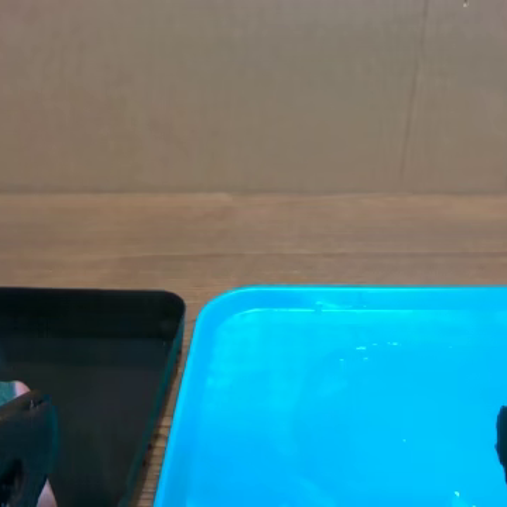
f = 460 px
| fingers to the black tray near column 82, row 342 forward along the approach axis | 21.4 cm |
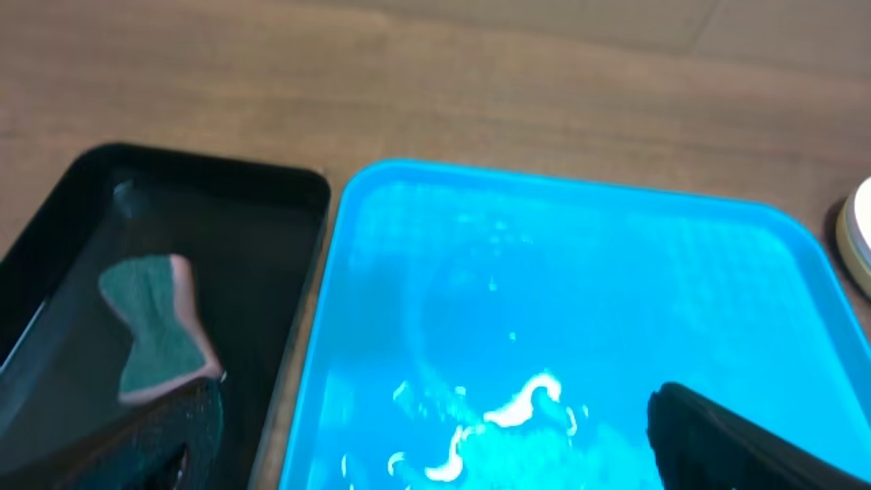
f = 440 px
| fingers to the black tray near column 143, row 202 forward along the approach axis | 25.4 cm |
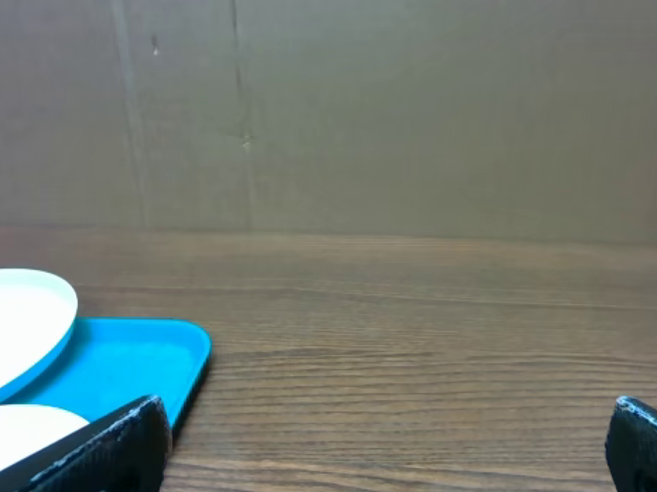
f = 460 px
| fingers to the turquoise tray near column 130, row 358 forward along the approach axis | 23.8 cm |
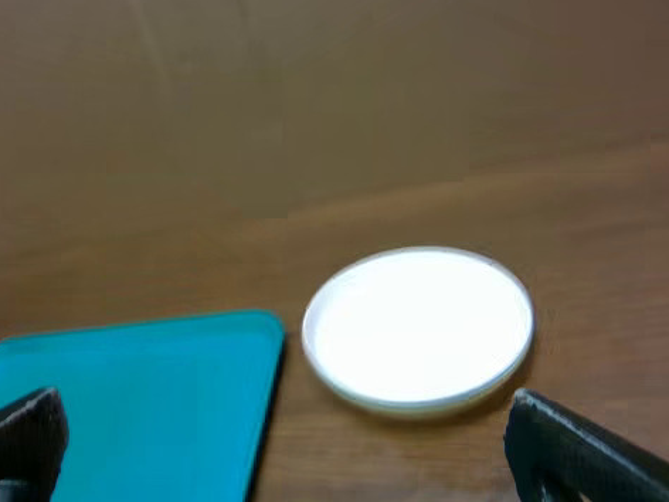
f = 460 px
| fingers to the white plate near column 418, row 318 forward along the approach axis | 27.4 cm |
